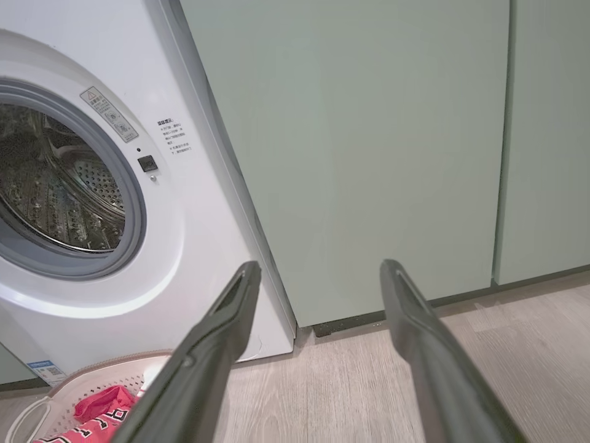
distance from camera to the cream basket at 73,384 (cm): 61.8
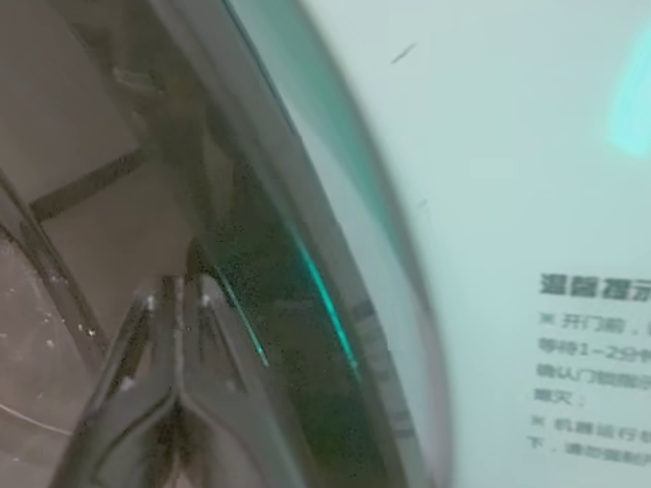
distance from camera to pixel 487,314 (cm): 17.1
